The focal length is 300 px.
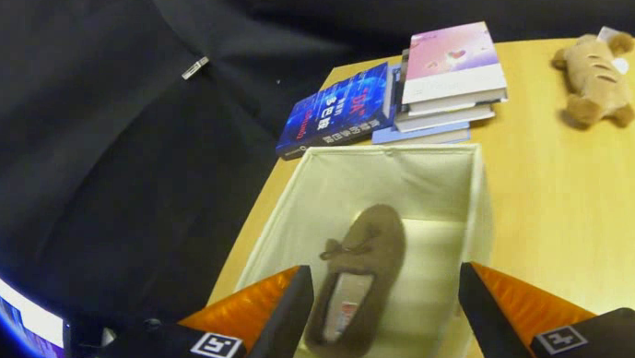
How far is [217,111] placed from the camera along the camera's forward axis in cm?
89.9

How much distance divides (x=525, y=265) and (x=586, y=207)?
11.7cm

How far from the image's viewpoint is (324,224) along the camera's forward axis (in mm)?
349

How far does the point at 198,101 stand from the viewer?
0.85 metres

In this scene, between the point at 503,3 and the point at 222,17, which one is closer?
the point at 503,3

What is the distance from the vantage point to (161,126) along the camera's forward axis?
777 mm

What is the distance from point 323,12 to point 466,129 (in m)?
0.54

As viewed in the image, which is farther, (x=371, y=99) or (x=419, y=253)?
(x=371, y=99)

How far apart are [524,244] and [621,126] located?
0.28m

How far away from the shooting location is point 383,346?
0.29 m

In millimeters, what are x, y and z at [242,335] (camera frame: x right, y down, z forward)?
(-30, 64, 93)

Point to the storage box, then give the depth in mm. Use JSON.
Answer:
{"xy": [430, 184], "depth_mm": 295}

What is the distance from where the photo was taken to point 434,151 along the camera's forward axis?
0.25m

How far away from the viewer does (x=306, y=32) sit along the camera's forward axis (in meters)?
0.76

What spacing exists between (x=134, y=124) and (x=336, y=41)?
2.047ft

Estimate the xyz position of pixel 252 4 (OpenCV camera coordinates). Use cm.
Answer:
(-21.9, -55.1, 71.4)

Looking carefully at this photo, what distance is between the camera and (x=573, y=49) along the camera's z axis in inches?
13.15

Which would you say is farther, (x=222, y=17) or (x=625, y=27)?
(x=222, y=17)

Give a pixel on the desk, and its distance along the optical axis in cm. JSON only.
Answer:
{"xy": [600, 196], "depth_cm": 25.2}
